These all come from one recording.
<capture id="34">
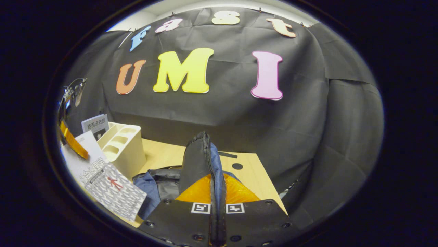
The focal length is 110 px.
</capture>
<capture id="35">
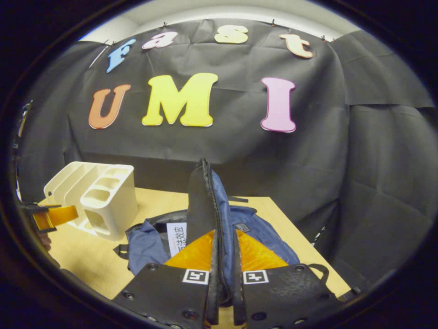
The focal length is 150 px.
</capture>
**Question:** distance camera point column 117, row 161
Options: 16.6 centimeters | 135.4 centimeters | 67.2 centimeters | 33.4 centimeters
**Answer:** 67.2 centimeters

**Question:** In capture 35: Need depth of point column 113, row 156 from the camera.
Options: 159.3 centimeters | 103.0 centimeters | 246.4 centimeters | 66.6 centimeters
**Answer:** 66.6 centimeters

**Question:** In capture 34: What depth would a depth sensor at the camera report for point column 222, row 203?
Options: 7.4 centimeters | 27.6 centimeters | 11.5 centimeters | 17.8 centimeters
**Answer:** 7.4 centimeters

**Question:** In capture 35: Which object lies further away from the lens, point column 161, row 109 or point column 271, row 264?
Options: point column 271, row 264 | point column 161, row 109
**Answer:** point column 161, row 109

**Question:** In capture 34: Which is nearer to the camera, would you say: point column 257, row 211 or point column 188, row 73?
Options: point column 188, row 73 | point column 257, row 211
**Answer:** point column 257, row 211

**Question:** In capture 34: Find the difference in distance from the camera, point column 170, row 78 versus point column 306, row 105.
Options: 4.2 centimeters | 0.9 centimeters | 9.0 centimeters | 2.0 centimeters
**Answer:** 9.0 centimeters

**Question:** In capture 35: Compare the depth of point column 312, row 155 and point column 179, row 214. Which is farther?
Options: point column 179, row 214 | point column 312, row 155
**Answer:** point column 312, row 155

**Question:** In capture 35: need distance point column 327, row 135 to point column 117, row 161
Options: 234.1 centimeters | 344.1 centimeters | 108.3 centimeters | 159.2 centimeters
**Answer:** 108.3 centimeters

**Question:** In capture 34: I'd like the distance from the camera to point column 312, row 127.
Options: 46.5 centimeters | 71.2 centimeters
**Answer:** 46.5 centimeters

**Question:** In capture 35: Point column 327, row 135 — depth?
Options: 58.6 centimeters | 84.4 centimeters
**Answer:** 58.6 centimeters

